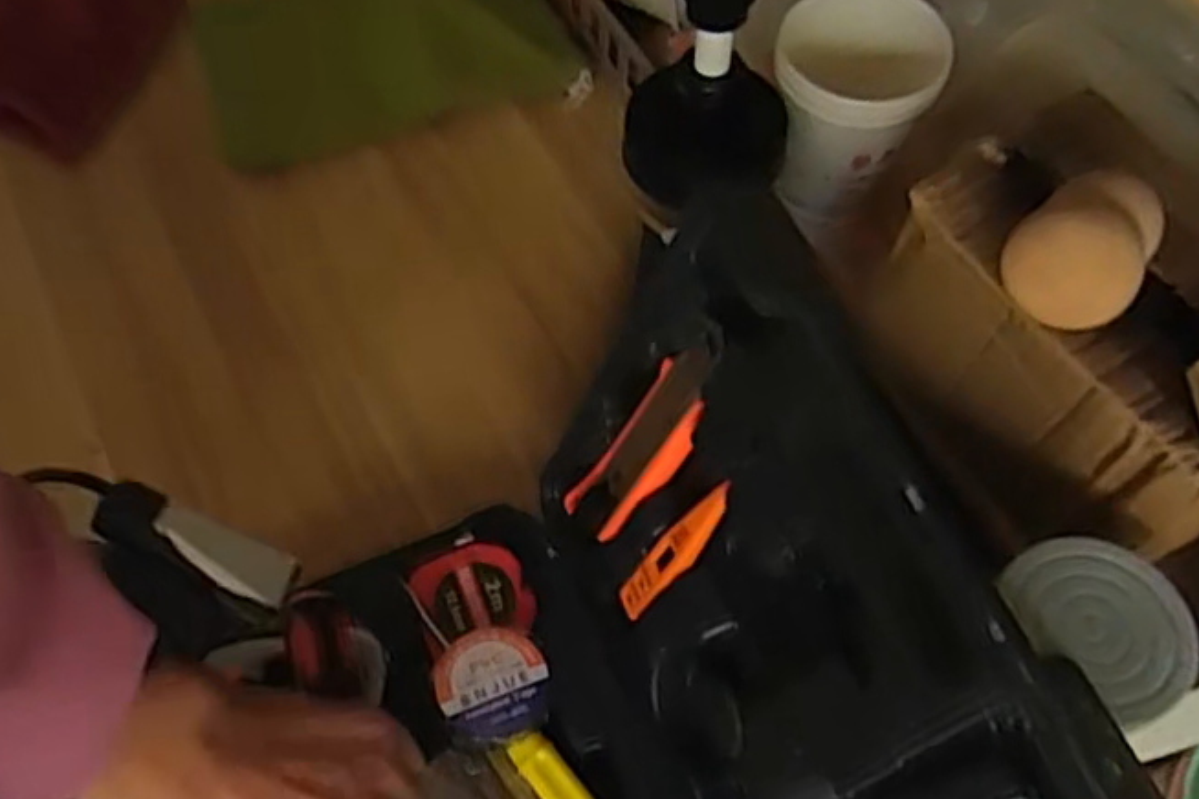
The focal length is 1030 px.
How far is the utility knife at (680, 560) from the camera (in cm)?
43.0
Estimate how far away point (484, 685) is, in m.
0.454
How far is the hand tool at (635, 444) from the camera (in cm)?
44.2
